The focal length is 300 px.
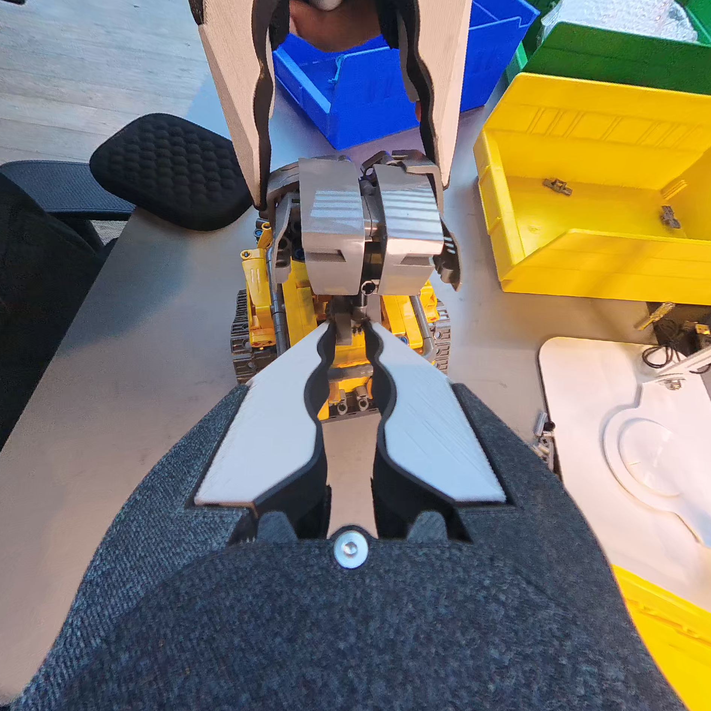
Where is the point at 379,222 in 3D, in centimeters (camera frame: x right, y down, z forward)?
(0.9, -5.3, 11.9)

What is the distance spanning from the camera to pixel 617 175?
1.312ft

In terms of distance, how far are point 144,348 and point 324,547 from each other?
0.288m

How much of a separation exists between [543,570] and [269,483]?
5.4 centimetres

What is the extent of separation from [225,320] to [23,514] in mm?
199

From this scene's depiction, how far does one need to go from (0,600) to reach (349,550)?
299 mm

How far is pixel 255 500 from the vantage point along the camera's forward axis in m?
0.063

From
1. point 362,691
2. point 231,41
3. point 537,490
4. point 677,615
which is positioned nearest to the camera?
point 362,691

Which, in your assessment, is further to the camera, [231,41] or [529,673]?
[231,41]

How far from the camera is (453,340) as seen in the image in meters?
0.303

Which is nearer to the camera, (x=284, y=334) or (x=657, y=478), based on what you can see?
(x=284, y=334)

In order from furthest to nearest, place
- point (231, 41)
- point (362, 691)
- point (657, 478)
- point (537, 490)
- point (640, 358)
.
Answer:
point (640, 358) → point (657, 478) → point (231, 41) → point (537, 490) → point (362, 691)

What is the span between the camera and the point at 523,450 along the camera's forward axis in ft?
0.243

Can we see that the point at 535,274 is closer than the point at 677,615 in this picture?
No

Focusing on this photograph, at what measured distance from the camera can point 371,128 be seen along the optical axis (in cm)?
38.6

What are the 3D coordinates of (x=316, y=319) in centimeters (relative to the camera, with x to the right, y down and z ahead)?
(-2.2, -2.0, 17.1)

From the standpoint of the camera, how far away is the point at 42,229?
0.278 m

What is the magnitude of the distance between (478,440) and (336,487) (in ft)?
0.629

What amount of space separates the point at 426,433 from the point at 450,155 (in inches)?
5.07

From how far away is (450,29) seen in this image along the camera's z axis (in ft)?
0.382

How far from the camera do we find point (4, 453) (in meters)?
0.229

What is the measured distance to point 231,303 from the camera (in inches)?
11.61

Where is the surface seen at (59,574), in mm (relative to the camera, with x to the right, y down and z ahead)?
(-201, 149, 205)
